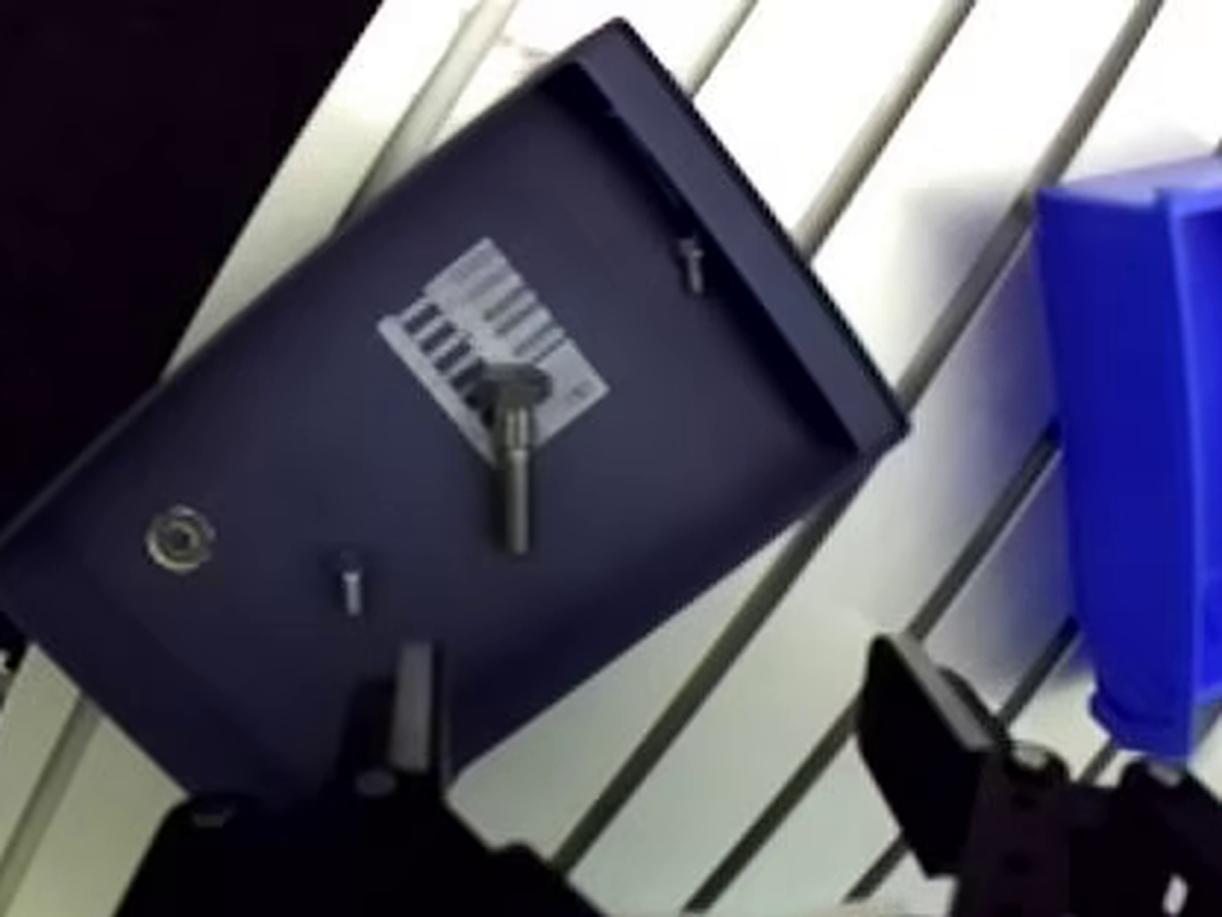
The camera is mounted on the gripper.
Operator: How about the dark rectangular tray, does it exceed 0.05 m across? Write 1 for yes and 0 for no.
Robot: 1
